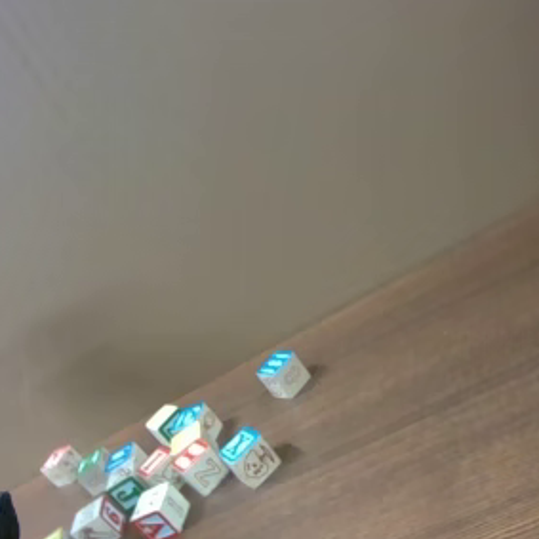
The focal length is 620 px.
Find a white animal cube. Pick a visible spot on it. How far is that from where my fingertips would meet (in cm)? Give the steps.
Where the fingertips would meet: pixel (314, 534), depth ~ 9.5 cm
White animal cube: pixel (248, 454), depth ~ 46.0 cm
Forward = object depth - fingertip depth = 46.0 - 9.5 = 36.5 cm
Right of the fingertips ~ -5.0 cm
Down from the fingertips ~ 7.4 cm
Straight-line distance = sqrt(forward**2 + right**2 + down**2) = sqrt(36.5**2 + (-5.0)**2 + 7.4**2) = 37.6 cm
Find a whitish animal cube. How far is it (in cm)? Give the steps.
Location: (159, 519)
Edge pixels: (142, 532), (181, 493)
Apparent size = sqrt((181 - 142)**2 + (532 - 493)**2) = 55 px
True size ~ 4.0 cm
Distance = focal length * true size / apparent size = 620 * 4.0 / 55 = 45.1 cm
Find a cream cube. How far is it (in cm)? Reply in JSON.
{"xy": [99, 519], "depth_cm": 51.3}
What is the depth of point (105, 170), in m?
0.590
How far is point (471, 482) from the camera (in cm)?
34.8
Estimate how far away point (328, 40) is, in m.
0.536
